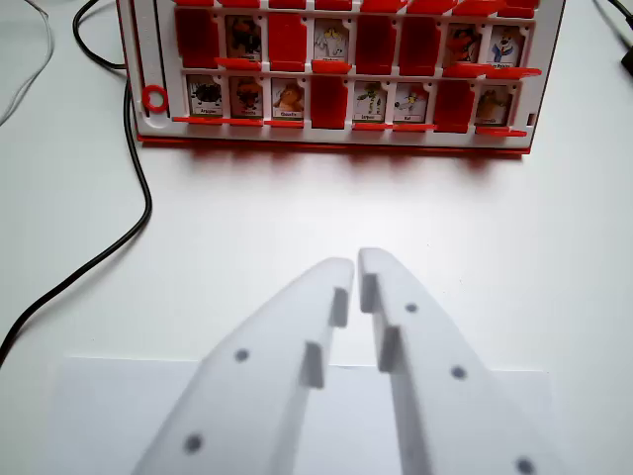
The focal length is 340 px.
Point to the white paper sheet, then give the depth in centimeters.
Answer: (109, 406), 20 centimeters
